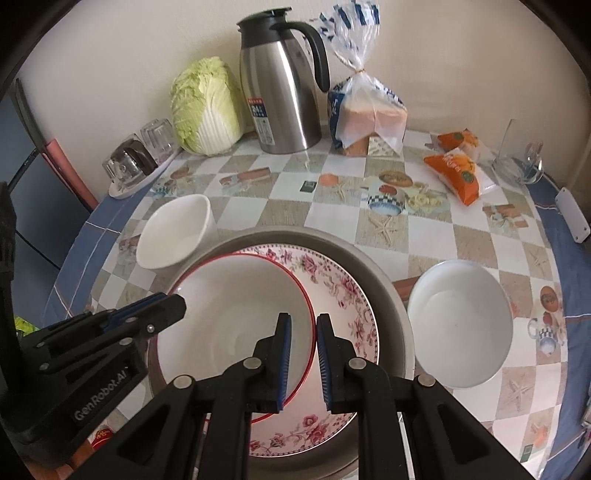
- what depth is the grey basin @ (369,265) at
Report lengths in metres. Round it.
- 0.18 m
- What's the distance to the round bowl @ (460,324) from the camera position? Report lengths in metres. Round it.
- 0.19 m
- Measure how far the round bowl @ (460,324) and the floral plate @ (344,294) are from each other. Report lengths in metres. Round it.
- 0.14 m
- i need the depth for the red-rimmed plate @ (236,314)
Report lengths in metres. Round it.
- 0.16 m
- depth of point (200,303)
Report lengths in metres. Round it.
- 0.16 m
- How far away does the floral plate @ (344,294) sit from the point where this was shot? Report lengths in metres. Round it.
- 0.18 m
